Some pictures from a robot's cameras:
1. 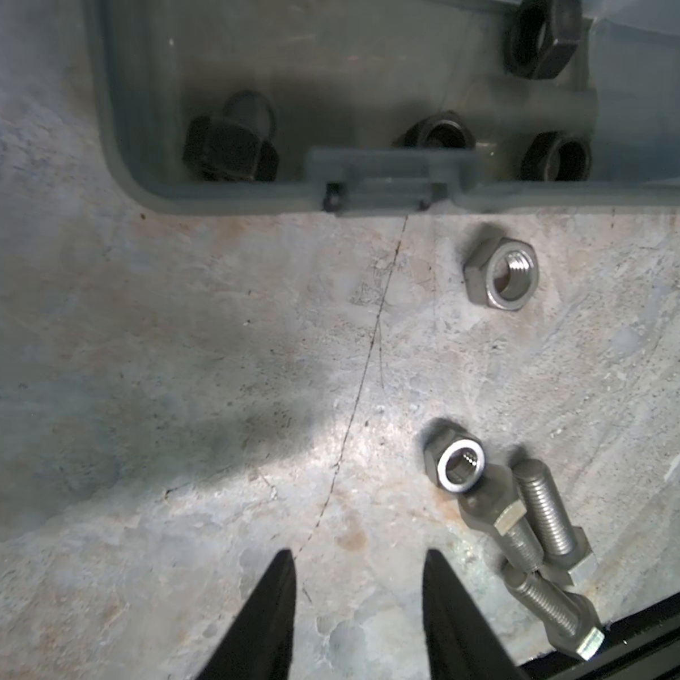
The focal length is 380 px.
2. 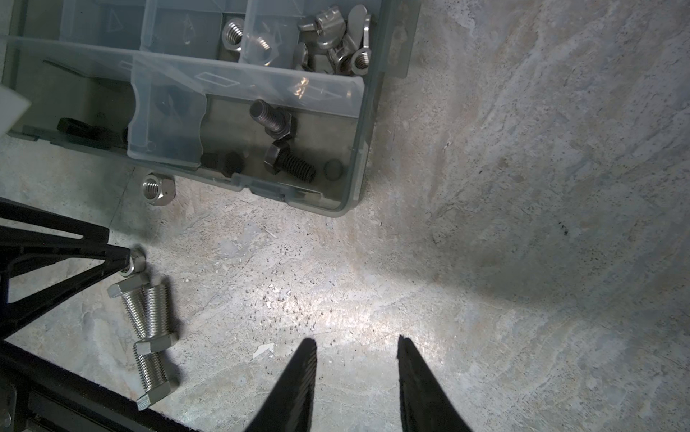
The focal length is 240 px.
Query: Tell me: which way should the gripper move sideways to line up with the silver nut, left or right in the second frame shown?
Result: left
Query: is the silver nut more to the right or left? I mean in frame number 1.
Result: right
